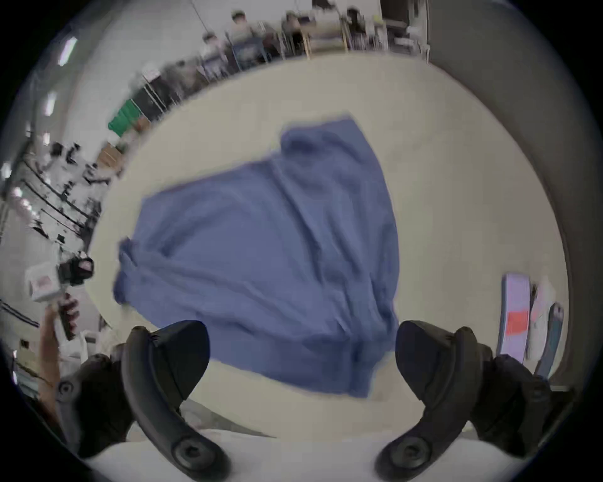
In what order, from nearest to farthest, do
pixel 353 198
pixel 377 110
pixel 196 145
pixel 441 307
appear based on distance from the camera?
pixel 441 307
pixel 353 198
pixel 377 110
pixel 196 145

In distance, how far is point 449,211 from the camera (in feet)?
0.74

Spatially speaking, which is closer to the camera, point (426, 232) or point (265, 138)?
point (426, 232)

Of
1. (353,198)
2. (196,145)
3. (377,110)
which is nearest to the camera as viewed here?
(353,198)

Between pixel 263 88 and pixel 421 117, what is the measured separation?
674 millimetres

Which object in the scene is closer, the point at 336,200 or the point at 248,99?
the point at 336,200

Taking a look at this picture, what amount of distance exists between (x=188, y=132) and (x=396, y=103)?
818 mm

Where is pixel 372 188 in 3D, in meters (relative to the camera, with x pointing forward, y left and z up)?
(0.281, -0.122, 0.090)

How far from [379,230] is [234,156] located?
40.2 cm

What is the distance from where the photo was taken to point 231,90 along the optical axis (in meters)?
0.66

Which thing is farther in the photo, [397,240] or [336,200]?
[336,200]

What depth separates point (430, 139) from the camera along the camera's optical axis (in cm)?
29.6

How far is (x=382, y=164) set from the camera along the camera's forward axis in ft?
0.98

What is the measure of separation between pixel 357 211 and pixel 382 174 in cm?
9.3

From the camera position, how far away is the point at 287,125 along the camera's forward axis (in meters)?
0.43

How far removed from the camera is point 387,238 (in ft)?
0.82

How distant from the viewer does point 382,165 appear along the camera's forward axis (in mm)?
297

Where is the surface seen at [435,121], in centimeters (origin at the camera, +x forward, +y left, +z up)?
(31.7, -36.2, 32.4)

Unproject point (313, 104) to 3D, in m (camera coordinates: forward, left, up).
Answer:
(0.460, -0.040, 0.435)

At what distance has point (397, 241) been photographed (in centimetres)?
24.2

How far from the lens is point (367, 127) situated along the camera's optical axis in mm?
354

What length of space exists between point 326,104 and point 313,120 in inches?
4.52

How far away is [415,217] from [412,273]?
0.09 metres
